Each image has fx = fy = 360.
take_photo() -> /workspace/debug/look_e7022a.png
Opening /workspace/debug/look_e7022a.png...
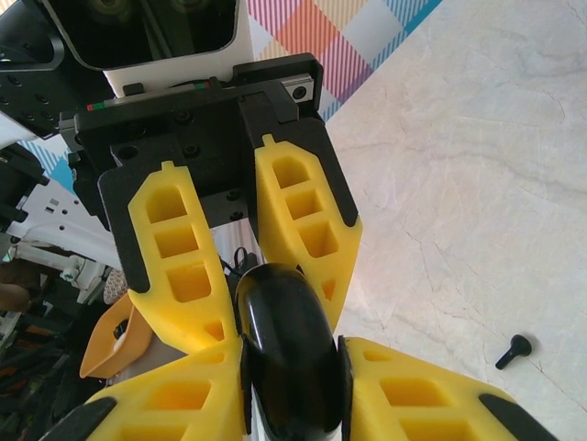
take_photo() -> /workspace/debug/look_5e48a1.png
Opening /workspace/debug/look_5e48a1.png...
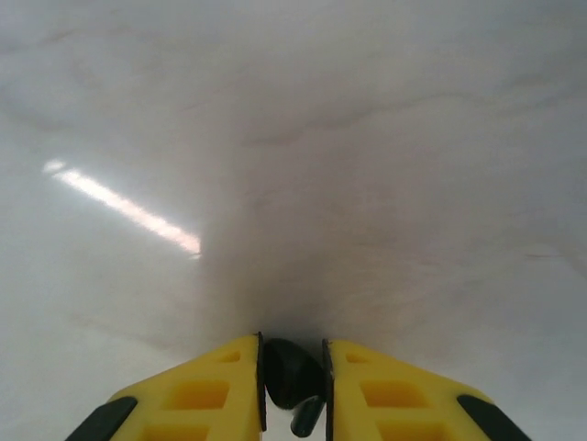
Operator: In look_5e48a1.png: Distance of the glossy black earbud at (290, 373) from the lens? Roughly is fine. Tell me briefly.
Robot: 9 centimetres from the camera.
